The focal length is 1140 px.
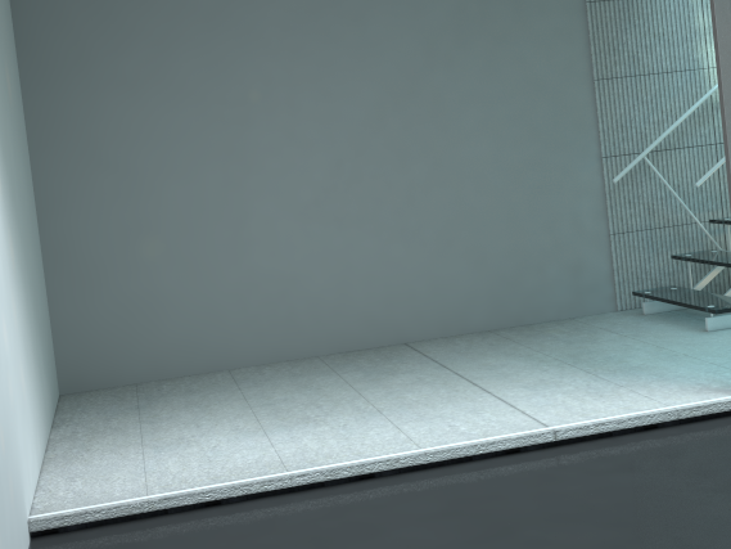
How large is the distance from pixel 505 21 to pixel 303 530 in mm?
3294

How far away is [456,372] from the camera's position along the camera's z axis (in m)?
4.92

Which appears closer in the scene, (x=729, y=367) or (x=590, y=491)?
(x=590, y=491)

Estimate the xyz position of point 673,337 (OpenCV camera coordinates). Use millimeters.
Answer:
(1381, 280, 5138)

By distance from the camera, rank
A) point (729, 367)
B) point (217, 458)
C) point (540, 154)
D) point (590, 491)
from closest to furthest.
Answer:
1. point (590, 491)
2. point (217, 458)
3. point (729, 367)
4. point (540, 154)

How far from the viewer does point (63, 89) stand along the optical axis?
17.4 ft

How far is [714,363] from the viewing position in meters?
4.54

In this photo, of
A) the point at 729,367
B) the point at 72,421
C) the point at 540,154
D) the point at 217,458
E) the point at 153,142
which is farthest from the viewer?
the point at 540,154

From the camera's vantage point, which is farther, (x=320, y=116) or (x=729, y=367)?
(x=320, y=116)

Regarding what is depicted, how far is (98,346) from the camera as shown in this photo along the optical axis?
5.45 meters

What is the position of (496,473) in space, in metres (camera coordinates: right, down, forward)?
(0.41, 0.62, 3.62)

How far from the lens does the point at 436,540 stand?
3087mm

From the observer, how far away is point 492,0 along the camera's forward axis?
5716mm

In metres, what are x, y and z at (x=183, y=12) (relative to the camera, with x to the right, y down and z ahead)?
(-0.88, -1.26, 5.39)

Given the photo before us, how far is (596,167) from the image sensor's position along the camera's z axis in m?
5.91

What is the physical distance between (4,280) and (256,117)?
2147 millimetres

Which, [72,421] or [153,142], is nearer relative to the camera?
[72,421]

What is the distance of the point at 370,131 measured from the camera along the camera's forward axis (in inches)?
222

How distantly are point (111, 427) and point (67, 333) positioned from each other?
0.94 meters

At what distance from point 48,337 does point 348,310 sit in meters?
1.45

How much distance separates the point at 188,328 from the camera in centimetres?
553

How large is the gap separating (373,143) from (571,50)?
115 cm

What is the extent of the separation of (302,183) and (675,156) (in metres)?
1.99
